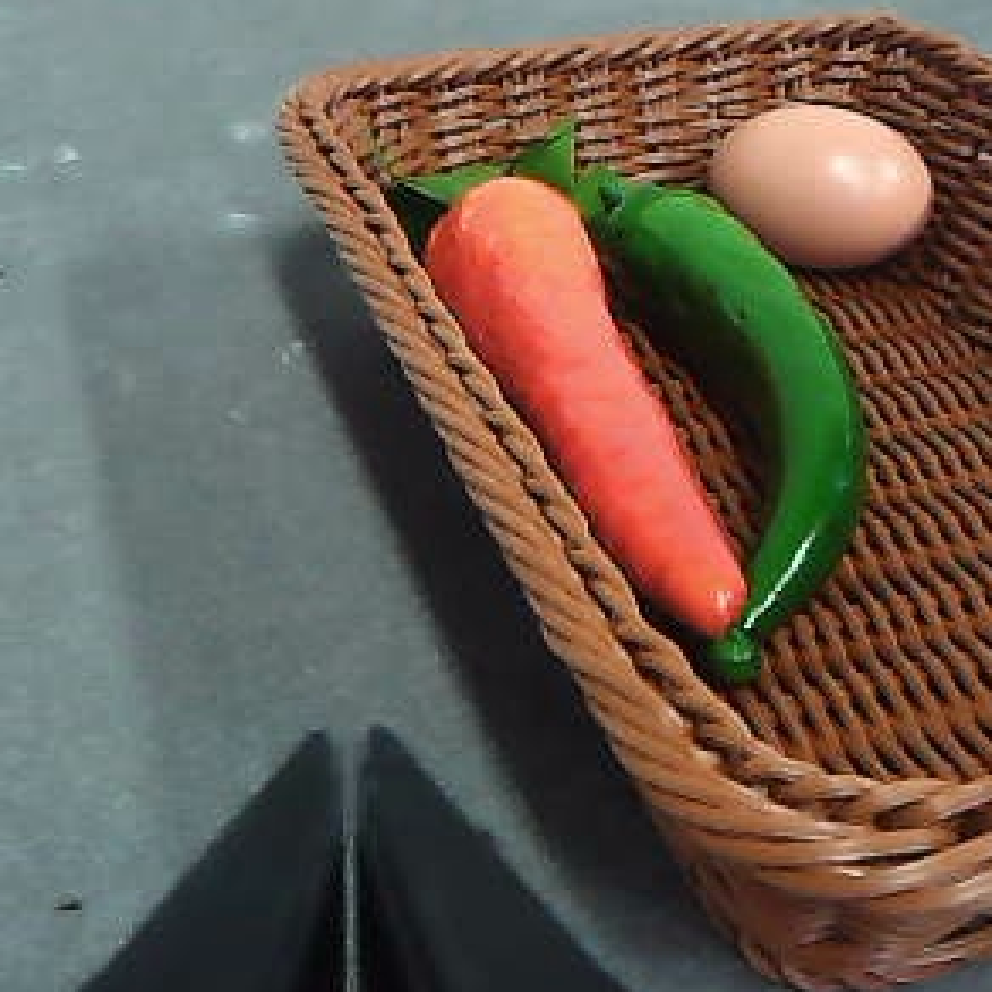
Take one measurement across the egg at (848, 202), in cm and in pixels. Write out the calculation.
Physical span ≈ 5.4 cm
Opposite edges: (755, 116), (899, 249)
Span in the image = sqrt((899 - 755)^2 + (249 - 116)^2) = 196 px
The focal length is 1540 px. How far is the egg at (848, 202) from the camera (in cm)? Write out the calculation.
Depth = focal length * physical span / span in the image = 1540 * 5.4 / 196 = 42.4 cm
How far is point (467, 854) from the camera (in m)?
0.098
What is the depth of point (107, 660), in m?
0.320
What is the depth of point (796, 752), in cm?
27.8
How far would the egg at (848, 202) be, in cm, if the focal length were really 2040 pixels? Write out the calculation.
Depth = focal length * physical span / span in the image = 2040 * 5.4 / 196 = 56.2 cm
